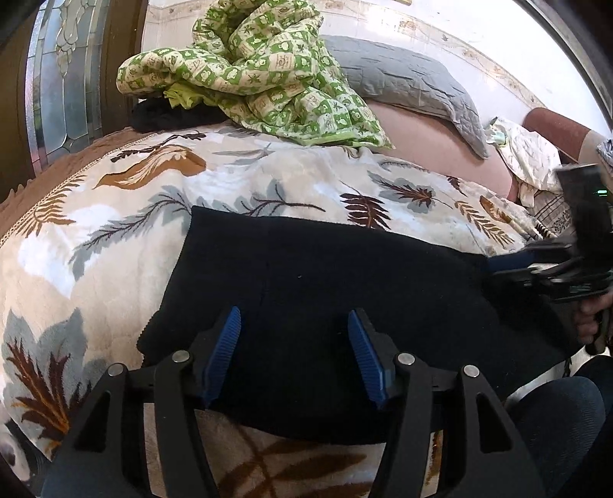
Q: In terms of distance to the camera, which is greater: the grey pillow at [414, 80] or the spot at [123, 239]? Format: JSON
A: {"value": "grey pillow at [414, 80]"}
